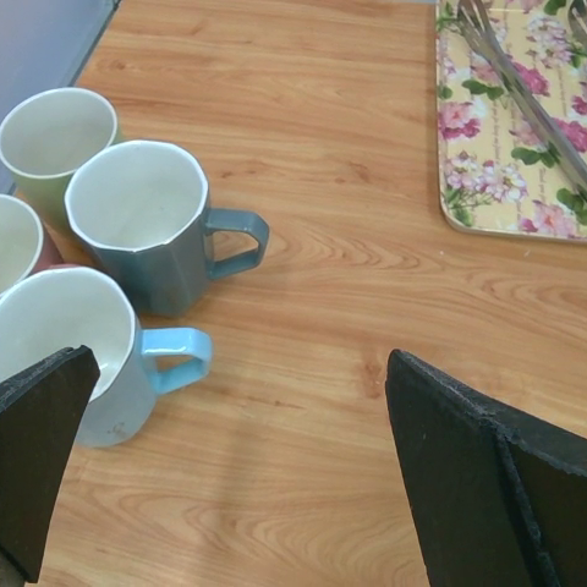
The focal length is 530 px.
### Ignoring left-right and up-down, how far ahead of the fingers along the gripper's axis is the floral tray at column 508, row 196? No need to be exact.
10 in

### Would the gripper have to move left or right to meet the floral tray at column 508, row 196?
right

